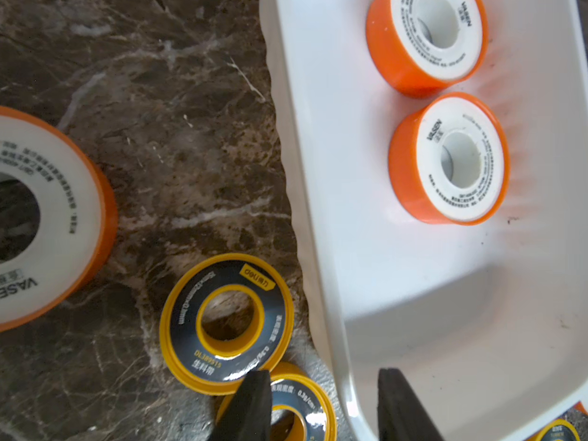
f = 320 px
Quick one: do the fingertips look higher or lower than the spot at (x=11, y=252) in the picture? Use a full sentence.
In the picture, the fingertips appear lower than the spot at (x=11, y=252).
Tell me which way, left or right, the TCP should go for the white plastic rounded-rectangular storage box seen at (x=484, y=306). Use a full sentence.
Measured against the claw, the white plastic rounded-rectangular storage box lies right.
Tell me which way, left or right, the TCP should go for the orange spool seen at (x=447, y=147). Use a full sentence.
Measured against the claw, the orange spool seen at (x=447, y=147) lies right.
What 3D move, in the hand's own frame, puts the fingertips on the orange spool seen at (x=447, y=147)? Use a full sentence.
Using the gripper's own axes, the move from the fingertips to the orange spool seen at (x=447, y=147) is 7.3 cm to the right, 3.2 cm up and 11.9 cm forward.
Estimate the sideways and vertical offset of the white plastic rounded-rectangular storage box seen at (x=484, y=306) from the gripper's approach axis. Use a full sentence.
The alignment correction needed for the white plastic rounded-rectangular storage box seen at (x=484, y=306) in the end effector's frame is 10.7 cm to the right and 6.3 cm down.
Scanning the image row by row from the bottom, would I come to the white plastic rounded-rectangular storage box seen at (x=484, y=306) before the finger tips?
No.
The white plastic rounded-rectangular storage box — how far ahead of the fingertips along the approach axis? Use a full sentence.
The forward distance from the fingertips along the gripper's axis to the white plastic rounded-rectangular storage box is 9.7 cm.
